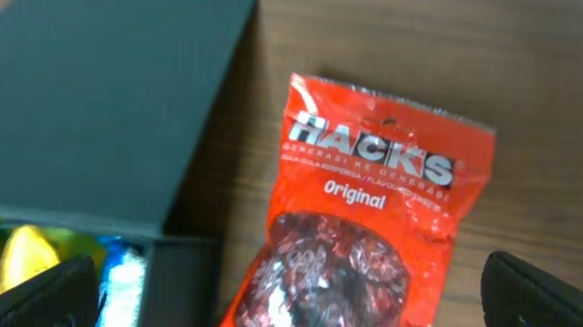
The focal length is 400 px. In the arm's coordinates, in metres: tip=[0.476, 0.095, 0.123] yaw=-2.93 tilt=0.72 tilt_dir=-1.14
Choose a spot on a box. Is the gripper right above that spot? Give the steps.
Box: at (50, 125)
Going straight down, the gripper lands at: (324, 269)
Error right in the image ~ -0.139 m
Error up in the image ~ 0.071 m
Image right, in the arm's axes = (cos(yaw), sin(yaw)) = (cos(-2.93), sin(-2.93)) = (-0.978, -0.210)
Image up, in the arm's axes = (-sin(yaw), cos(yaw)) = (0.210, -0.978)
Move = error right * image right + error up * image up = -0.139 * (-0.978, -0.210) + 0.071 * (0.210, -0.978) = (0.151, -0.040) m
Goal = tip + move = (0.476, 0.095) + (0.151, -0.040) = (0.627, 0.055) m
Distance to move = sqrt(0.151**2 + (-0.040)**2) = 0.156 m
Lined up (within 0.02 m)? 0.156 >= 0.02, so no
